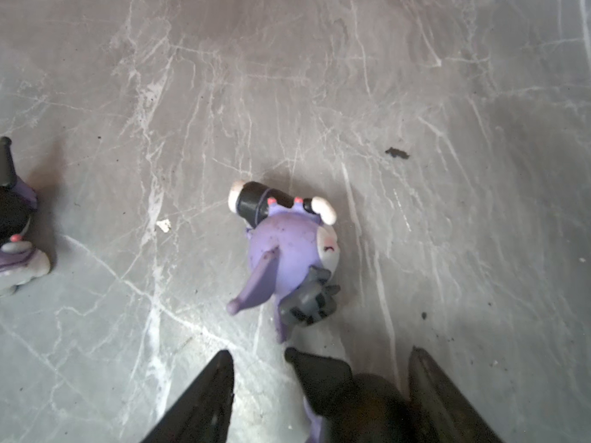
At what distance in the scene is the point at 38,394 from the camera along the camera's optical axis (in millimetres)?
149

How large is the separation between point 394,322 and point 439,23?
137 mm

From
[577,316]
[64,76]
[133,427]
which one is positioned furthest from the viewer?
[64,76]

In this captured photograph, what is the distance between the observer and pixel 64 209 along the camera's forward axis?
16.2cm

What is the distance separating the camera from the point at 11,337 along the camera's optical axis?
15.7cm

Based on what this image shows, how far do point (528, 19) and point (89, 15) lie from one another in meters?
0.246

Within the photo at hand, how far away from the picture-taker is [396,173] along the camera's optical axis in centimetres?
12.8

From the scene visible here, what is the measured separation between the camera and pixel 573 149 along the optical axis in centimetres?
11.3

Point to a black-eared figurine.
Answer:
(345, 400)

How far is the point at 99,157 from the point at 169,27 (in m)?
0.079

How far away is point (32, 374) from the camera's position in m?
0.151

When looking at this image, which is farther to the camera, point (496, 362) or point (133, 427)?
point (133, 427)

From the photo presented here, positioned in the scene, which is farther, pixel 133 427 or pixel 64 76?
pixel 64 76

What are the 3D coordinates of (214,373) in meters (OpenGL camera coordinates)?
(-0.022, -0.040, -0.087)

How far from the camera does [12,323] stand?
158 mm

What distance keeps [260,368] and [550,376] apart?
0.372 feet

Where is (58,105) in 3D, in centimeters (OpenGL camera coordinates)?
(-13.5, 6.3, -17.4)

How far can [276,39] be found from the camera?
0.494 ft

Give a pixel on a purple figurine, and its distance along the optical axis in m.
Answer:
(291, 258), 0.098 m
